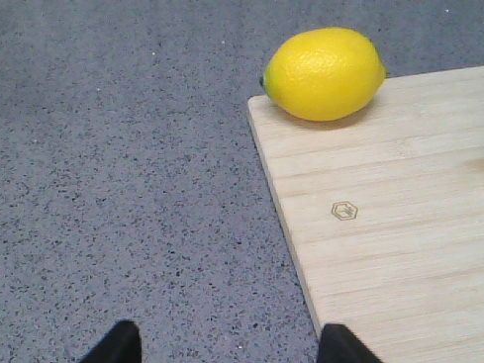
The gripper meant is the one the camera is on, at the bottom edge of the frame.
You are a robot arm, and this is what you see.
Prompt: distance left right from fingers to the small logo? Roughly is fine. Answer in a sentence.
Response: The left/right gap between the gripper fingers and the small logo measures 0.08m right.

Prompt: What's the distance from the claw tips to the lemon? Roughly is fine. Tell me briefly.
Response: The distance separating the lemon from the fingertips is 0.27m.

Prompt: What is the projected distance from the fingertips to the small logo along the approach direction? Roughly is fine. Answer in a sentence.
Response: In the pointing direction, the distance still to close between the jaws and the small logo is 0.20m.

